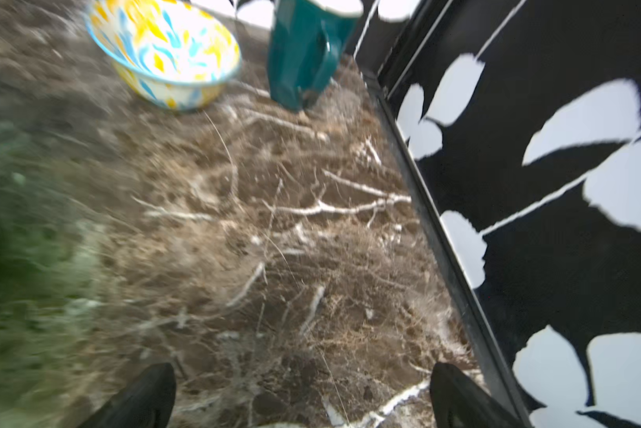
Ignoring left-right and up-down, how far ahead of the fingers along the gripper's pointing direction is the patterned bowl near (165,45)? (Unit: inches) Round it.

Approx. 10 inches

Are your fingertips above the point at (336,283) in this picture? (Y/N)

N

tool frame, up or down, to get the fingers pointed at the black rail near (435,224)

Down

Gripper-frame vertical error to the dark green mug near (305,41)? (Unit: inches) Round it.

5 inches up

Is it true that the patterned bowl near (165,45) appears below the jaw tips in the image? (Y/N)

N

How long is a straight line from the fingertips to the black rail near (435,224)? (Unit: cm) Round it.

Approx. 31 centimeters

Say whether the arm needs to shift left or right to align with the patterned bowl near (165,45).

Left

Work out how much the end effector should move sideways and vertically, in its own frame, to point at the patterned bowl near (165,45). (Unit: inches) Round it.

5 inches left and 5 inches up

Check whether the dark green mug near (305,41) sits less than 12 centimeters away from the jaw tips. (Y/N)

N

